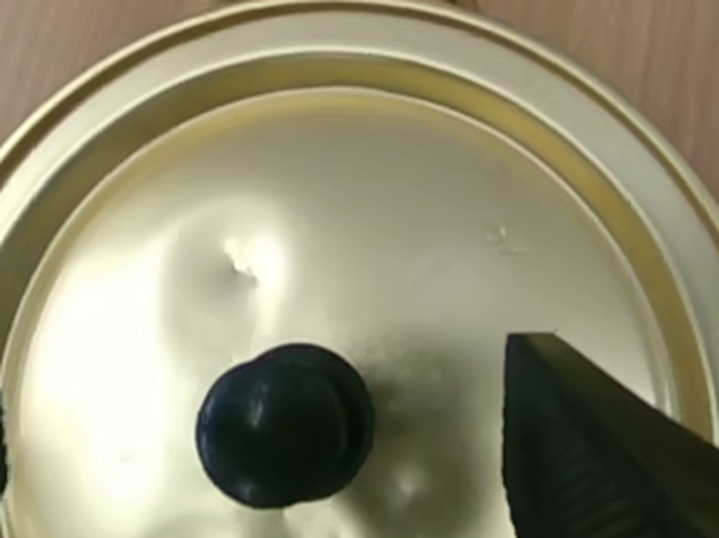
is the black knob thinner than 0.02 m across
Return a boolean. false
Distance of the black knob from the lens (m)? Reply in plain English. 0.143 m from the camera.
